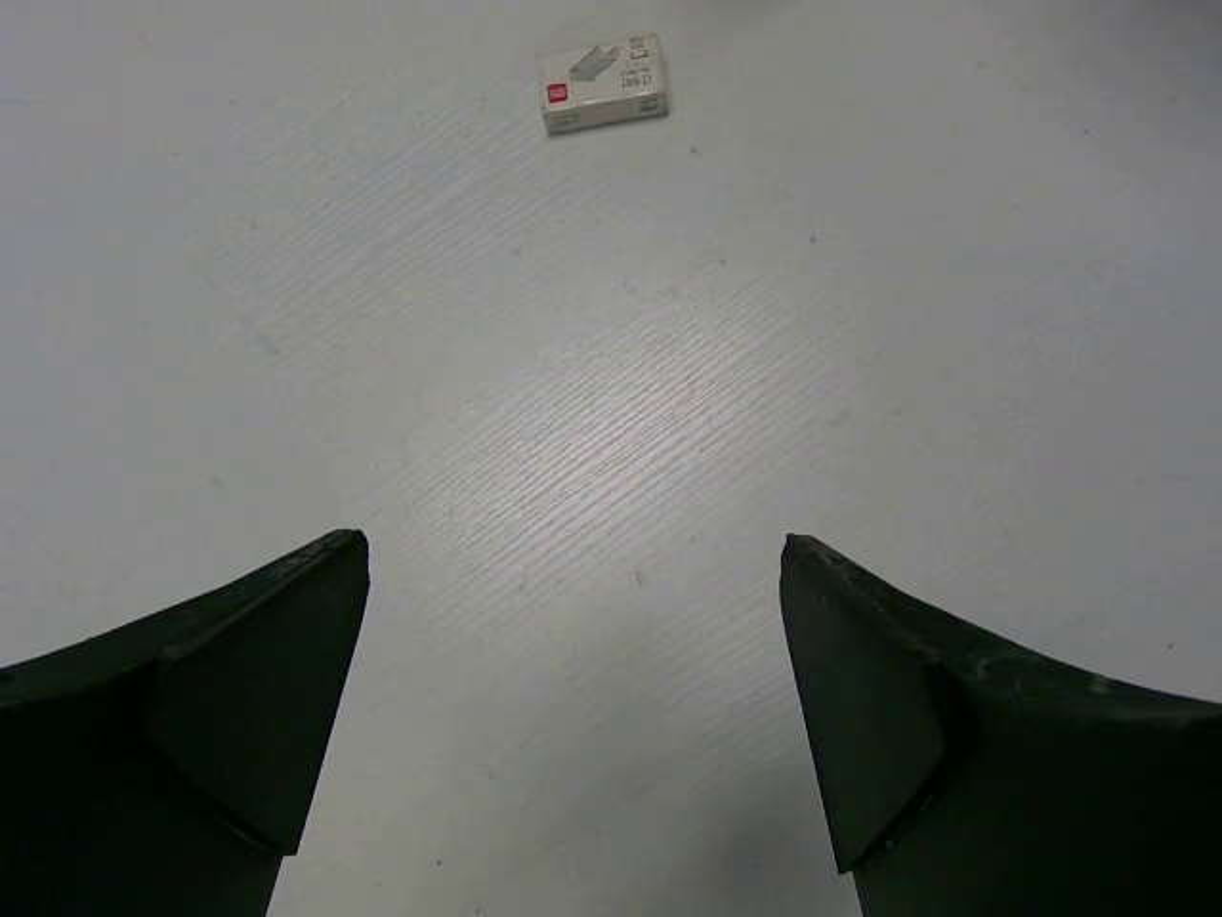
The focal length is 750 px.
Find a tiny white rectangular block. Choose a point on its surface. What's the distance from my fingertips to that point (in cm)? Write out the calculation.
Where the fingertips would meet: at (569, 550), depth ≈ 14.9 cm
Tiny white rectangular block: at (604, 85), depth ≈ 32.4 cm
Ahead = object depth − fingertip depth = 32.4 − 14.9 = 17.5 cm
Right of the fingertips ≈ 0.9 cm
Down from the fingertips ≈ -18.2 cm
Straight-line distance = √(ahead² + right² + down²) = √(17.5² + 0.9² + (-18.2)²) = 25.3 cm
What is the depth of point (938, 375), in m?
0.304
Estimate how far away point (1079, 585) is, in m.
0.285
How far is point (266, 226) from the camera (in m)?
0.347
